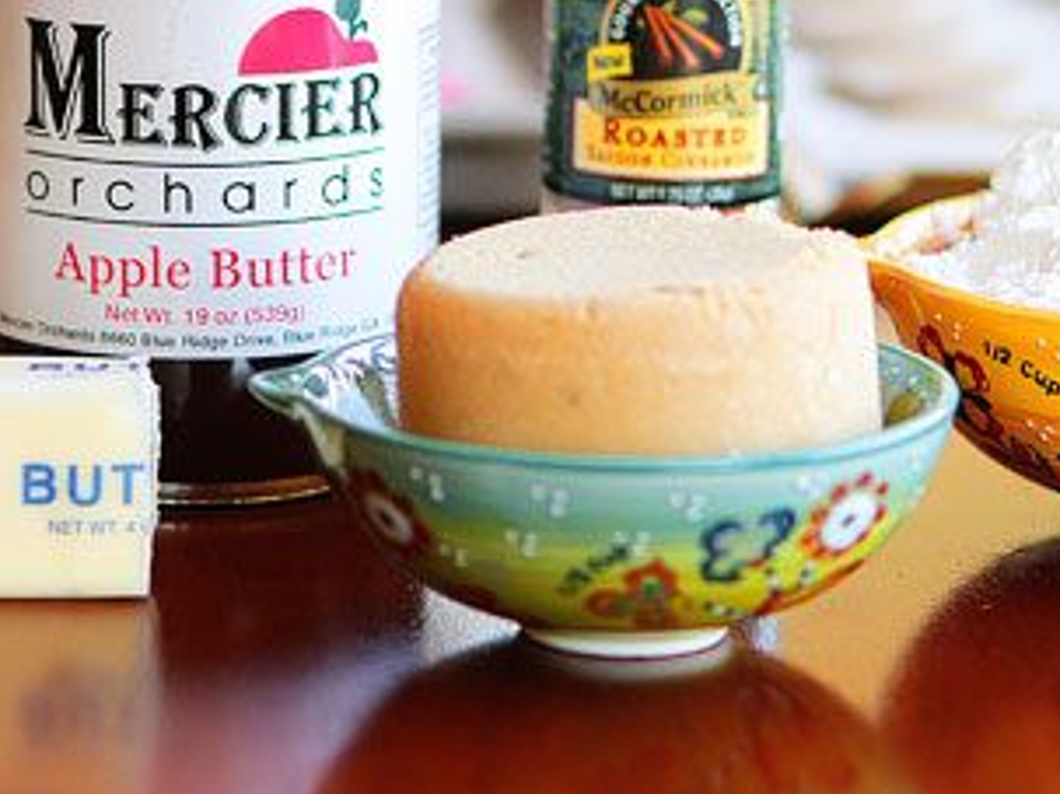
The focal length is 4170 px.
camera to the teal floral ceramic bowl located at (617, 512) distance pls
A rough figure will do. 606 millimeters
